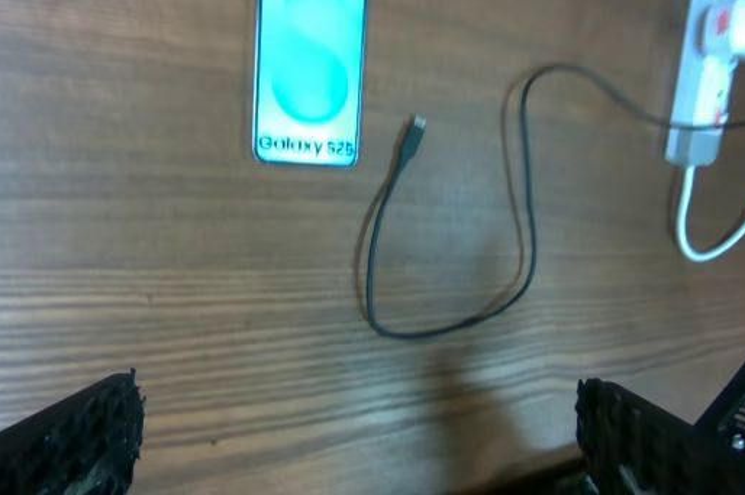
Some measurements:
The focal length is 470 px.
TCP lateral offset to the phone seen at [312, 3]: Left by 35 millimeters
the phone forward offset from the jaw tips along the approach axis: 253 millimeters
Tool tip up/down in camera frame to the phone: Up
